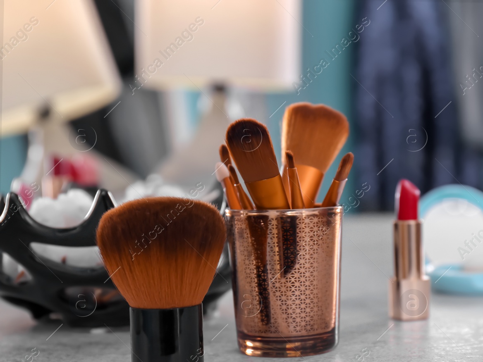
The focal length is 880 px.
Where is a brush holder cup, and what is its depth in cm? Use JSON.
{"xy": [285, 279], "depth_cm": 44.2}
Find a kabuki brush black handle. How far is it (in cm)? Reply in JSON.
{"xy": [167, 343], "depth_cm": 40.4}
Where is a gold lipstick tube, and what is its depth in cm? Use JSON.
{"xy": [408, 274], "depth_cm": 53.1}
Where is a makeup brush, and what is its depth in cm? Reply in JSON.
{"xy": [163, 277], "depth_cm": 39.7}
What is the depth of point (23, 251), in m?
0.469
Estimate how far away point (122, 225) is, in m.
0.396
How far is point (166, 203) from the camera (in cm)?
39.6
